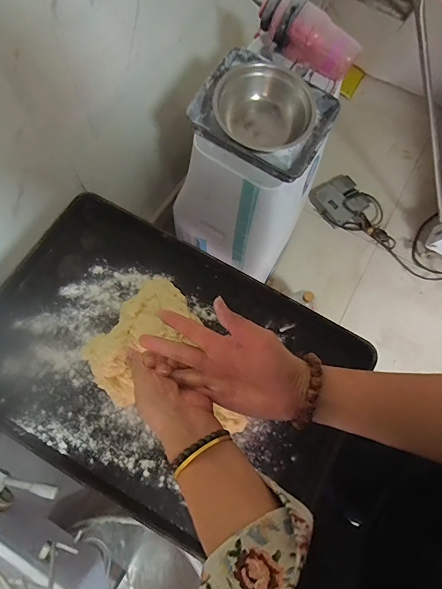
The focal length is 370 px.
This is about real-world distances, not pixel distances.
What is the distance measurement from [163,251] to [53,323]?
8.79 inches

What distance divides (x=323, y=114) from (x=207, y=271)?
48.4 centimetres

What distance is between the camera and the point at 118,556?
97.8 cm

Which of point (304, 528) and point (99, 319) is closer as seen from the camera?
point (304, 528)

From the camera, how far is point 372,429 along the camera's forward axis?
1.215 ft

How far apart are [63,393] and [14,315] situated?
15.8 cm

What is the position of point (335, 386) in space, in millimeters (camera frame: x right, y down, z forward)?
(116, 94, 382)

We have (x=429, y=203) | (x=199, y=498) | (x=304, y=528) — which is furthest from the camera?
(x=429, y=203)

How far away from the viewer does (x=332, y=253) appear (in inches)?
63.95

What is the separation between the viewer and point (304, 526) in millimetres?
307

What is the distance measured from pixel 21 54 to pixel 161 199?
68.1 centimetres

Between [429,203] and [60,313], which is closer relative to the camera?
[60,313]

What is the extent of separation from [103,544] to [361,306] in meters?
1.236

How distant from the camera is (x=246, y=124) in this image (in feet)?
2.711

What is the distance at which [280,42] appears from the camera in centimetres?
85.5

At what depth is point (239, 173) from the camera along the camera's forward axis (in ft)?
2.677

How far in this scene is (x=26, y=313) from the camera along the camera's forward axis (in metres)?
0.633

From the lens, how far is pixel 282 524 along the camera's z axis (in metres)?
0.312

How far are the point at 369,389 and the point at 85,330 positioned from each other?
0.459 m

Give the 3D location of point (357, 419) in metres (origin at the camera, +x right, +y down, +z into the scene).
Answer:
(0.136, 0.124, 0.374)

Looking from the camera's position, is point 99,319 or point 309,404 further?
point 99,319

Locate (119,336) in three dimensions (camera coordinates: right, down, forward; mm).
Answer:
(-151, 62, 557)

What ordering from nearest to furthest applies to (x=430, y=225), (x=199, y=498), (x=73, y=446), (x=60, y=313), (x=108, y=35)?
(x=199, y=498) < (x=73, y=446) < (x=60, y=313) < (x=108, y=35) < (x=430, y=225)
